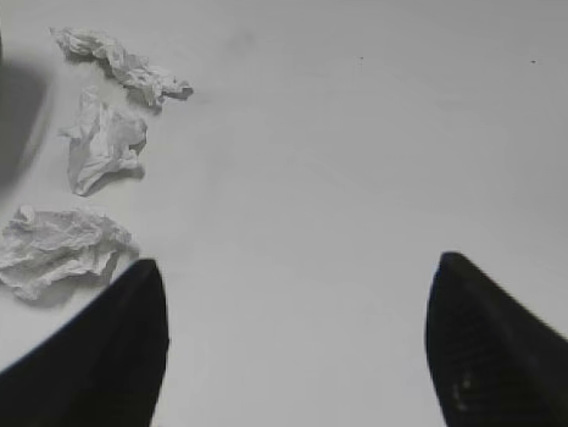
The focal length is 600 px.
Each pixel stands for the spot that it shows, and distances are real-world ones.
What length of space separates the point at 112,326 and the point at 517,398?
59 mm

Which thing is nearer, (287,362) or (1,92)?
(287,362)

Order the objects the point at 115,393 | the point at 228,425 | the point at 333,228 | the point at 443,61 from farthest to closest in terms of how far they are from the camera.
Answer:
the point at 443,61
the point at 333,228
the point at 228,425
the point at 115,393

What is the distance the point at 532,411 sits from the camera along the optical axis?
77mm

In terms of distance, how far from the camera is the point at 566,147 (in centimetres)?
43.0

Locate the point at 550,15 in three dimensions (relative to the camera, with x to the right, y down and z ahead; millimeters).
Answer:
(239, -178, 523)

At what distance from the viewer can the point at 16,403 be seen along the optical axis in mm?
74

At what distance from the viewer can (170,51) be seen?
18.72 inches

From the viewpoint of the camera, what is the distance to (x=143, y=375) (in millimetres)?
106

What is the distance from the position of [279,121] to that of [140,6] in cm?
17.8

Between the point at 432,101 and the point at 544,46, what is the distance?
12.8 centimetres

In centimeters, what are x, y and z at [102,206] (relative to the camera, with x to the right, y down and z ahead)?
(-11.4, -0.5, 38.4)

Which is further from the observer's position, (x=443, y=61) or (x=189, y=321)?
(x=443, y=61)

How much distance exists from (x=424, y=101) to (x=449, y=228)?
0.385 ft

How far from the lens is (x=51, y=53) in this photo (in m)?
0.469

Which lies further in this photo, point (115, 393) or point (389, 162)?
point (389, 162)

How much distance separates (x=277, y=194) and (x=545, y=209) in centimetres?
18.0

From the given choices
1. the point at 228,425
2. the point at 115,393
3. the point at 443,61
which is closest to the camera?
the point at 115,393

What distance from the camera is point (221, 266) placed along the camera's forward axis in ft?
1.187

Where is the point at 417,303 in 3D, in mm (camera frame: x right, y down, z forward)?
(79, 53, 353)

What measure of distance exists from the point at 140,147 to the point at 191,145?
34mm

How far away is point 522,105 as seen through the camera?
17.87 inches

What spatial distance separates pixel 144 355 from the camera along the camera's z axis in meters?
0.106
